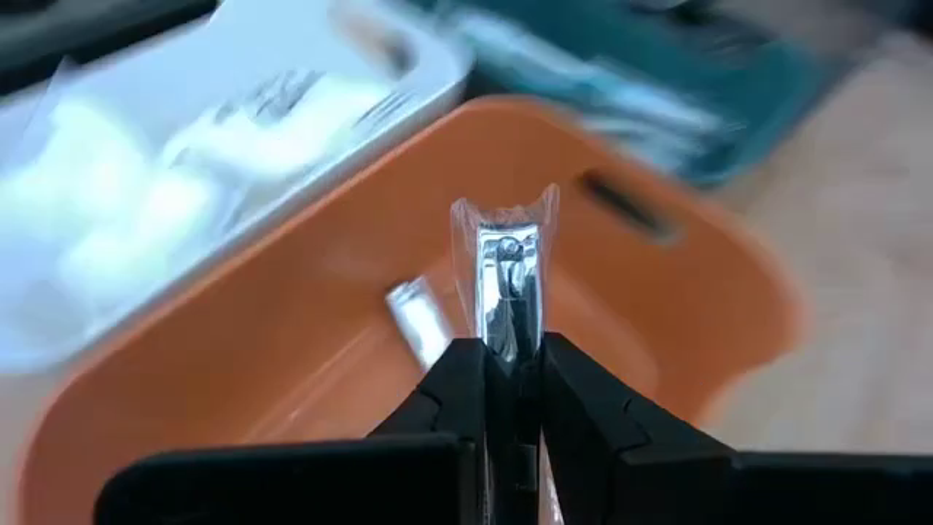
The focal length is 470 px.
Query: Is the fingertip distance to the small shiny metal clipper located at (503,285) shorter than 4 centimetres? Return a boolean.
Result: true
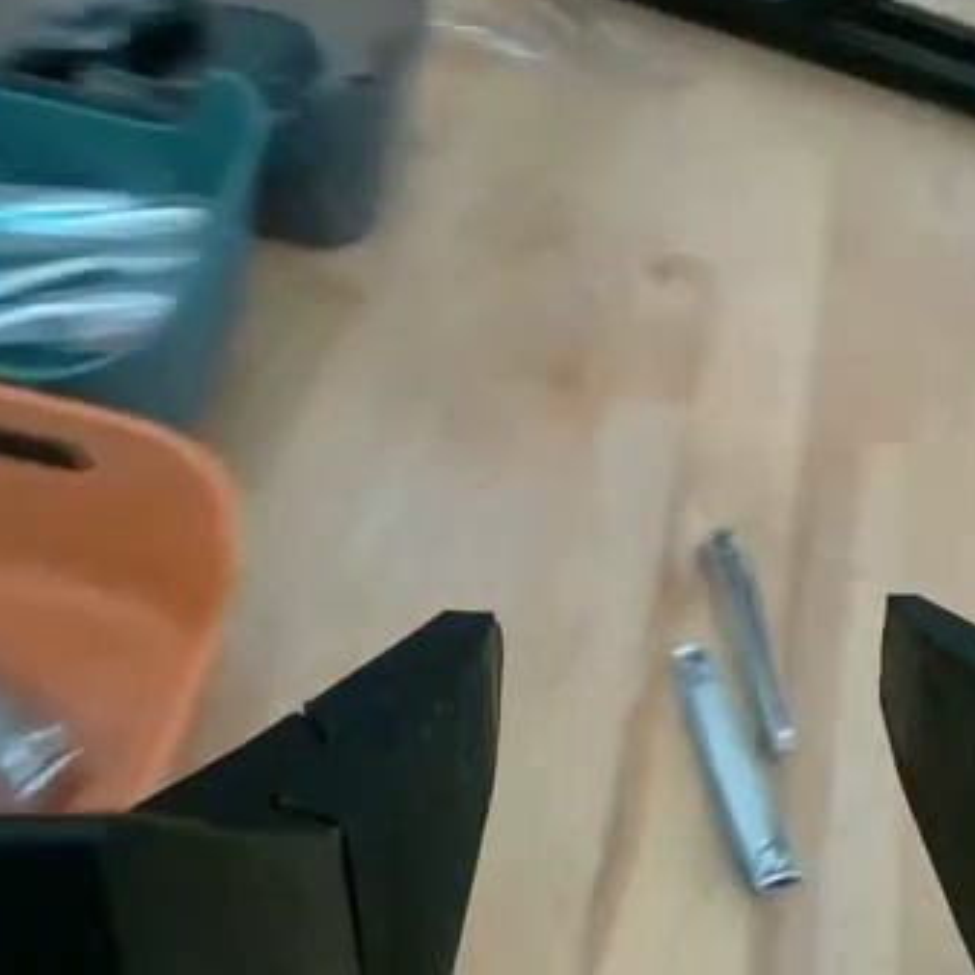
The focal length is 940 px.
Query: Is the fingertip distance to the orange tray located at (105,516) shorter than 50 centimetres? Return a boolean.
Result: true
